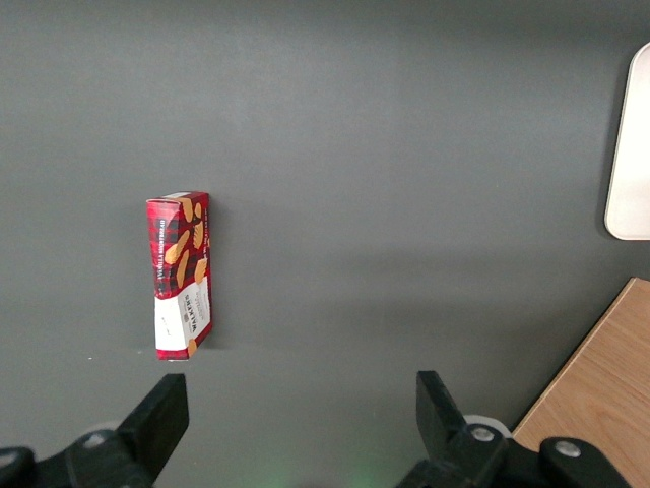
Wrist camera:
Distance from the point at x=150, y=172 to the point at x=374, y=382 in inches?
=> 17.5 inches
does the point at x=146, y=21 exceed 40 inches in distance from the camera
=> No
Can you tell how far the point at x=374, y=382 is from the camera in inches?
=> 23.9 inches
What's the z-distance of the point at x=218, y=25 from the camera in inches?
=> 19.2 inches
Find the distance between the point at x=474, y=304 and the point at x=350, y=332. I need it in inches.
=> 7.4 inches
